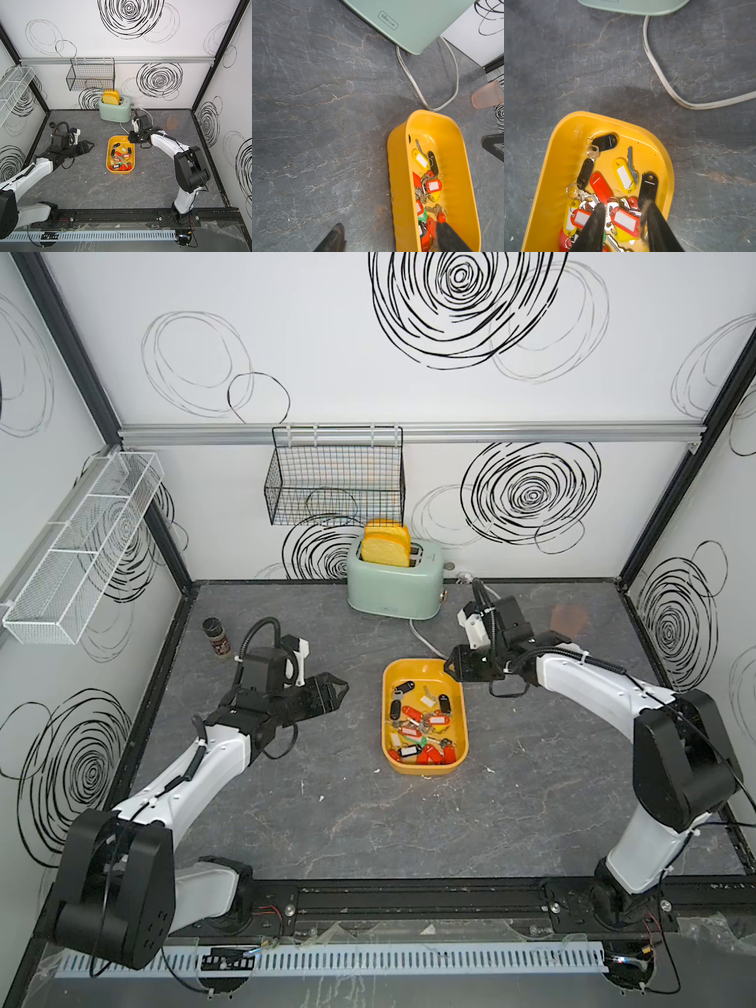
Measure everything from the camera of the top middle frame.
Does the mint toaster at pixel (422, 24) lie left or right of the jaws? In the photo, the mint toaster at pixel (422, 24) is found to the right of the gripper.
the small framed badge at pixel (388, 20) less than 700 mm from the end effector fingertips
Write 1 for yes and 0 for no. 1
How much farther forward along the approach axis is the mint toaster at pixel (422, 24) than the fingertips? The gripper's remaining advance to be level with the mint toaster at pixel (422, 24) is 280 mm.
